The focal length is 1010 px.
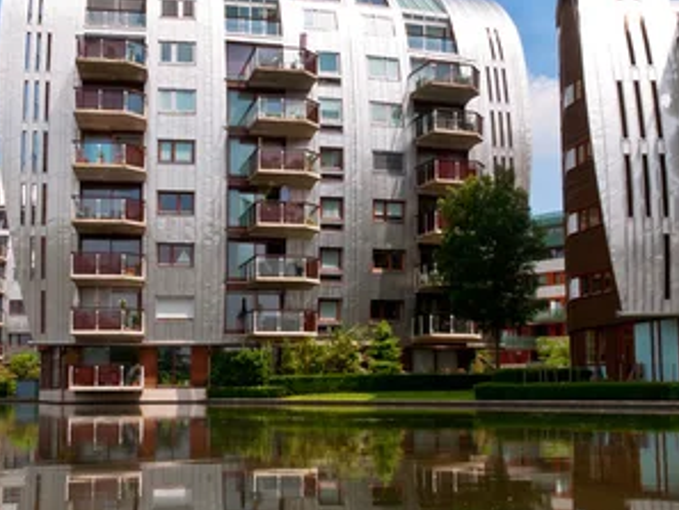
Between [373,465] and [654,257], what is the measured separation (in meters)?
26.9

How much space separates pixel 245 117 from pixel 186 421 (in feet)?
80.7

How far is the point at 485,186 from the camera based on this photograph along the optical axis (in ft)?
155

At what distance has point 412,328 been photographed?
5562 centimetres

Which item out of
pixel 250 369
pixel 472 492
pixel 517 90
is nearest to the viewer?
pixel 472 492

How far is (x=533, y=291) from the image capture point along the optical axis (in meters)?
46.9

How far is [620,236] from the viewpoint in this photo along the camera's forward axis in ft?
132

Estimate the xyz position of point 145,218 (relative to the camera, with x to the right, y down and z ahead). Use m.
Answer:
(-10.12, -1.91, 52.38)

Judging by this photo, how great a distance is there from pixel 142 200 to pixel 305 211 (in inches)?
335

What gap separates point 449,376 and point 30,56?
26928 millimetres

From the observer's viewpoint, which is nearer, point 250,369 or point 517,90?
point 250,369

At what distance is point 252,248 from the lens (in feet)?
178

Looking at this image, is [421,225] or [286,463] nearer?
[286,463]

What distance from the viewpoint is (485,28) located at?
61270mm

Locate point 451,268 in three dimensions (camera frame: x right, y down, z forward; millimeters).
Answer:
(5162, 632, 46686)

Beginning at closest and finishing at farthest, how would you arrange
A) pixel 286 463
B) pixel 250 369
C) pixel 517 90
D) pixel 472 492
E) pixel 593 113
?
pixel 472 492
pixel 286 463
pixel 593 113
pixel 250 369
pixel 517 90

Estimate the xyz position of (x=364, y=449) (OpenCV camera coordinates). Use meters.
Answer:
(0.48, 3.74, 19.41)

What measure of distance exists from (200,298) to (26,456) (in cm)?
3351

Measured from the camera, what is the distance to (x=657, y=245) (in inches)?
1575

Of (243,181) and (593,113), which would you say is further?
(243,181)

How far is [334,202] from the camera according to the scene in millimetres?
56115

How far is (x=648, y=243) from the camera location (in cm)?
4003

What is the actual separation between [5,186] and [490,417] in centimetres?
3101
